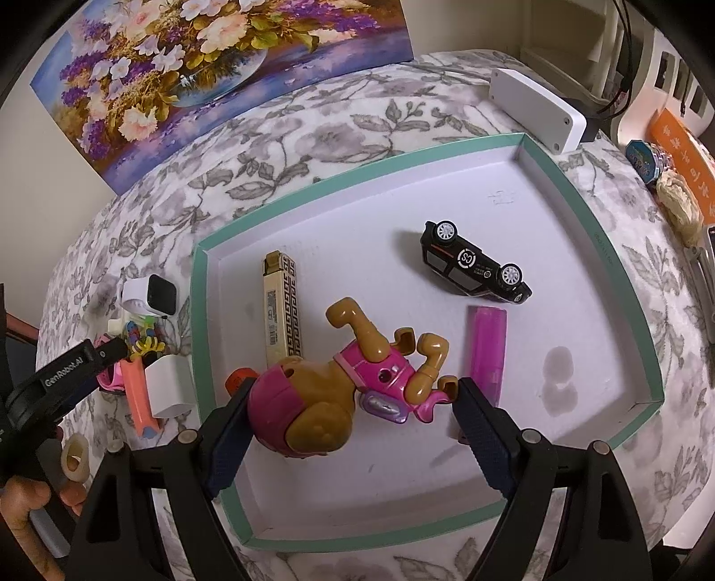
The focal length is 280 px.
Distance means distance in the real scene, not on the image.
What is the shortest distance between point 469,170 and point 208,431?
0.237 m

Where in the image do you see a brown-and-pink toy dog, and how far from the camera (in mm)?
(339, 393), 93 mm

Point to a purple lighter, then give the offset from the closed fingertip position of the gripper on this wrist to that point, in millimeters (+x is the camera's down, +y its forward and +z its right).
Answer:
(486, 348), offset (-13, 11, 72)

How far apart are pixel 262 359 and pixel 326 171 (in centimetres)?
16.8

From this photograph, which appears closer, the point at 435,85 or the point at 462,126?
the point at 462,126

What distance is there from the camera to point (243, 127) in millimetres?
294

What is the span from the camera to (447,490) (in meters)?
0.128

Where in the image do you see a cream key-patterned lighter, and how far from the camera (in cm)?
[282, 308], 16.3 cm

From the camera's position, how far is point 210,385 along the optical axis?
0.166 metres

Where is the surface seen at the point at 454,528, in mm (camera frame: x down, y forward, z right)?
(112, 99, 50)

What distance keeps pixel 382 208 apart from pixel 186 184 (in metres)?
0.246

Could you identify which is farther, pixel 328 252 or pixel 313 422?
pixel 328 252

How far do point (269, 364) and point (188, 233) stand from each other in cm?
18.9

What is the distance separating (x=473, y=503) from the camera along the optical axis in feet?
0.398

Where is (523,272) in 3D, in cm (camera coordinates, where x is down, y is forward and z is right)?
(-2.3, 15.7, 11.1)

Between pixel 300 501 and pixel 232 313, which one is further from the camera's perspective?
pixel 232 313

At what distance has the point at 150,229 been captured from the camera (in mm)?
268

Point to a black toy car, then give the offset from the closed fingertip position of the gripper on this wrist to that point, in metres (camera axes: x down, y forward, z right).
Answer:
(476, 268), offset (-0.057, 0.007, 0.063)

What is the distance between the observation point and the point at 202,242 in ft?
0.633

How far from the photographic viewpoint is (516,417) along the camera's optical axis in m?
0.132

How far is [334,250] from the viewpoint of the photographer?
193 mm
